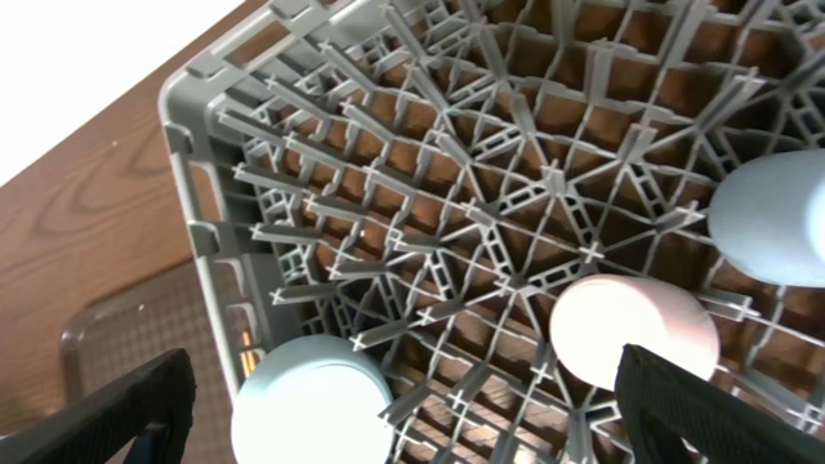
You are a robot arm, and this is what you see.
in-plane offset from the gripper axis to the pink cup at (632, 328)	11 centimeters to the right and 6 centimeters down
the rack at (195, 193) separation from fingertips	31 centimeters
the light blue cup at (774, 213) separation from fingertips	21 centimeters
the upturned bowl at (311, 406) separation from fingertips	21 centimeters
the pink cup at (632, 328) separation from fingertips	16 centimeters
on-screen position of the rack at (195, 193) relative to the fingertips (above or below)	above
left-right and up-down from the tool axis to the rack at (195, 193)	18 centimeters to the left and 5 centimeters down
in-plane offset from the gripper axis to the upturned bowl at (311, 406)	7 centimeters to the left and 15 centimeters down
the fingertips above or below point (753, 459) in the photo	above
